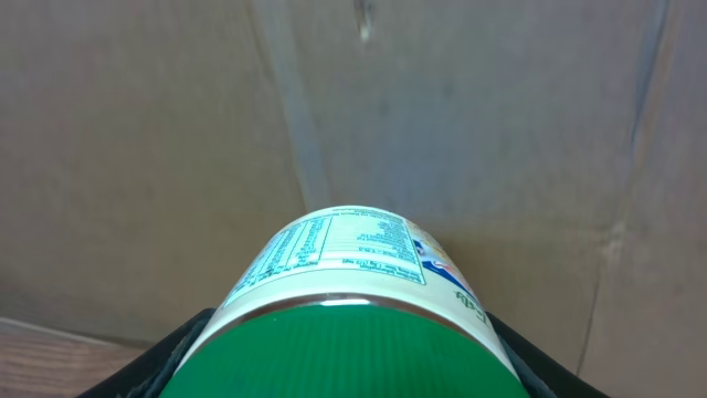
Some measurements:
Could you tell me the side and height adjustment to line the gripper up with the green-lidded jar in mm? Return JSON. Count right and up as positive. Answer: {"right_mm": 3, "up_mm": 25}
